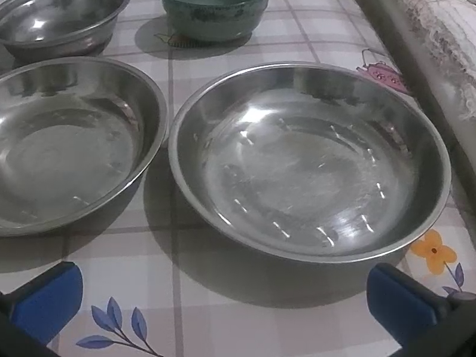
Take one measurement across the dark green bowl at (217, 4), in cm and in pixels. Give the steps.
True span ≈ 10.4 cm
Endpoints: (164, 8), (267, 2)
Span in the image = √((267 - 164)² + (8 - 2)²) = 103 px
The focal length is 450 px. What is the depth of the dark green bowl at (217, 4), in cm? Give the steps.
Distance from the camera = focal length · true span / span in the image = 450 · 10.4 / 103 = 45.4 cm
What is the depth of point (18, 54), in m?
0.413
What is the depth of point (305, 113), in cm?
37.6
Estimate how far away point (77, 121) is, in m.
0.371
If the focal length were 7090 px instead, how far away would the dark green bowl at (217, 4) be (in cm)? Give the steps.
Distance from the camera = focal length · true span / span in the image = 7090 · 10.4 / 103 = 715.9 cm
